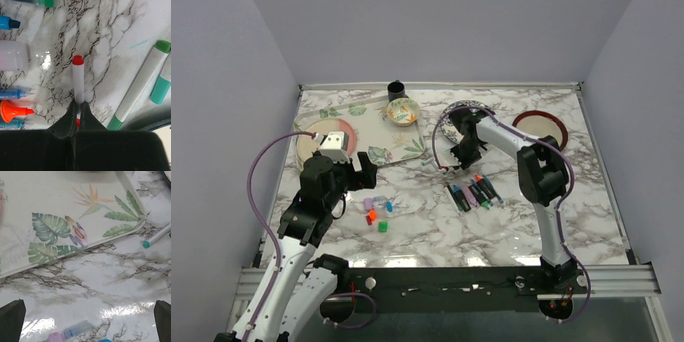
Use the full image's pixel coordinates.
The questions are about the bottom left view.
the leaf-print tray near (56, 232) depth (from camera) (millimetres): 397
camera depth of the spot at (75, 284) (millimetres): 373
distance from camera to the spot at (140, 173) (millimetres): 485
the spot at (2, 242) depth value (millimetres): 376
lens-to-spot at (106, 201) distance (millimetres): 438
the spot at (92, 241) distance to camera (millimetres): 402
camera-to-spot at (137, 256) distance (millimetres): 409
